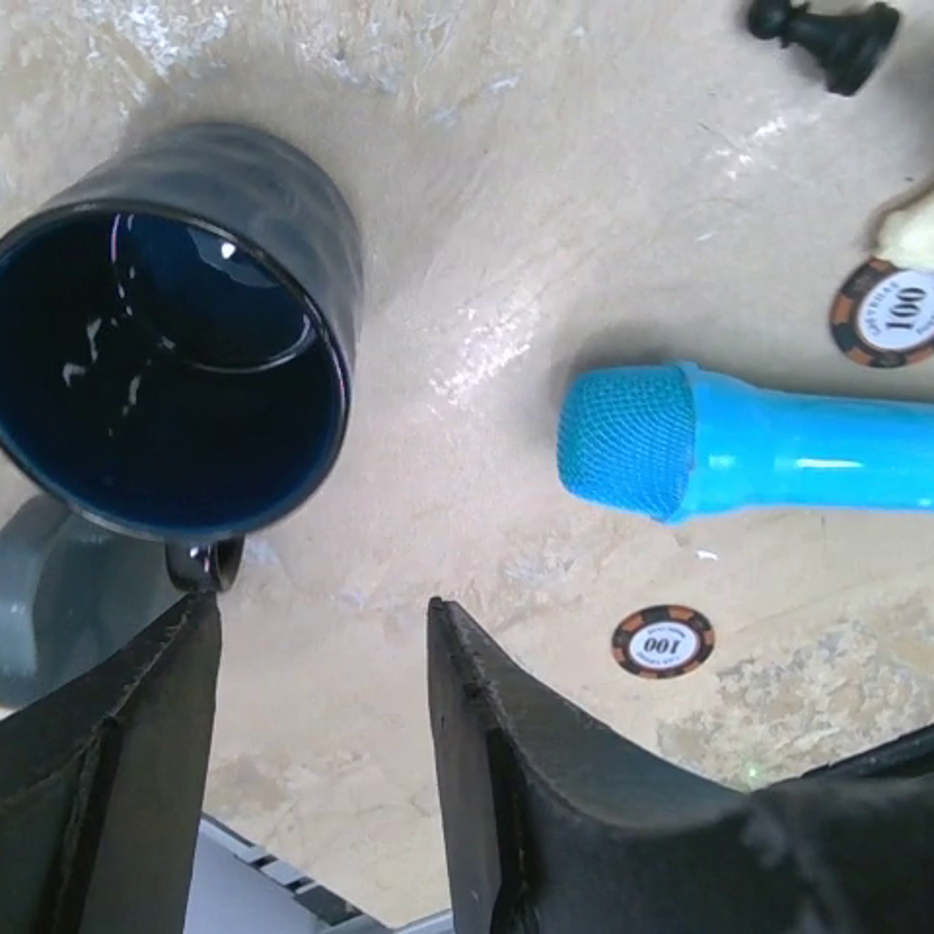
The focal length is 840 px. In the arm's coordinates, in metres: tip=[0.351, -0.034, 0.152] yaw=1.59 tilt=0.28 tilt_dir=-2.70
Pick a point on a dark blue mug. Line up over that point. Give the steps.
Dark blue mug: pixel (162, 370)
Going straight down, the gripper lands at: (392, 309)
Gap right in the picture: about -0.069 m
Gap up in the picture: about -0.016 m
Picture right, in the arm's axes = (cos(yaw), sin(yaw)) = (cos(1.59), sin(1.59)) = (-0.019, 1.000)
Picture up, in the arm's axes = (-sin(yaw), cos(yaw)) = (-1.000, -0.019)
Move = gap right * picture right + gap up * picture up = -0.069 * (-0.019, 1.000) + (-0.016) * (-1.000, -0.019) = (0.017, -0.069) m
Target = tip + move = (0.351, -0.034) + (0.017, -0.069) = (0.368, -0.103) m
Distance to move = sqrt(0.017^2 + (-0.069)^2) = 0.071 m
Lined up to begin with (within 0.02 m)? 0.071 >= 0.02, so no
